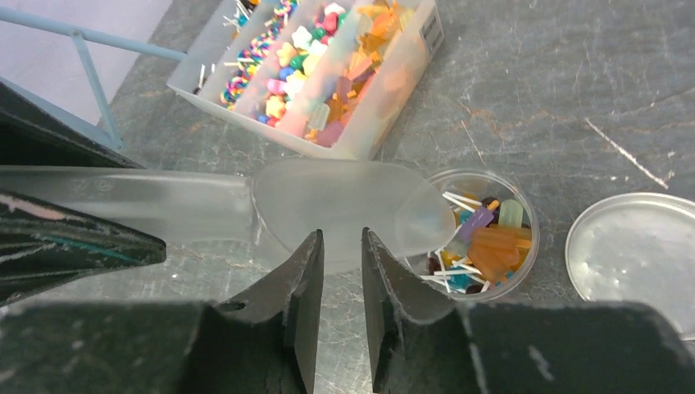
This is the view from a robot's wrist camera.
Relative to the gripper, the round silver metal lid at (630, 237) is on the right.
The side-to-side move that centers the gripper on the translucent scoop at (336, 196) is 3 mm left.
Measured along the approach axis, the fingertips are short of the translucent scoop at (336, 196) by 19 mm.
The round silver metal lid at (630, 237) sits 218 mm from the camera.
